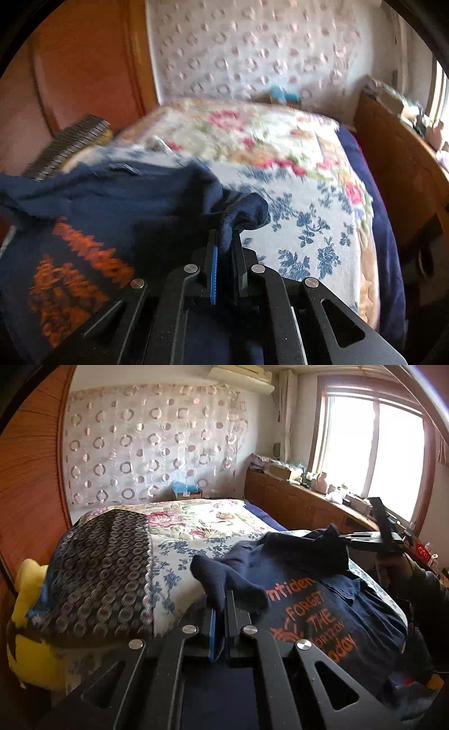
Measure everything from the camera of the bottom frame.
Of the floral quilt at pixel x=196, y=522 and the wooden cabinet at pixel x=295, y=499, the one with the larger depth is the wooden cabinet.
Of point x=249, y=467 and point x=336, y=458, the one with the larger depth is point x=249, y=467.
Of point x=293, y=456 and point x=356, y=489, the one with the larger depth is point x=293, y=456.
